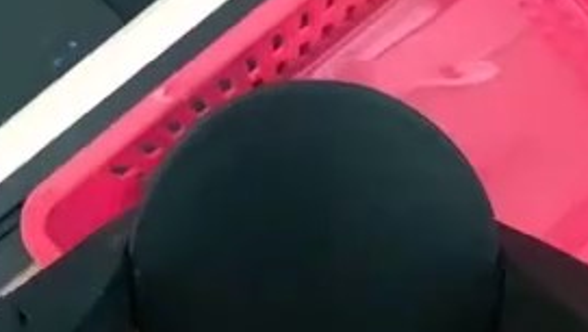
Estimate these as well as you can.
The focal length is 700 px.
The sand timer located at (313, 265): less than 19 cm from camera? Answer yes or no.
Yes
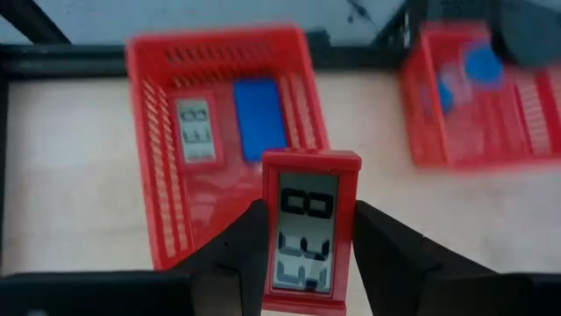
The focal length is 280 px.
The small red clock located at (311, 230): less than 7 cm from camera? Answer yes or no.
No
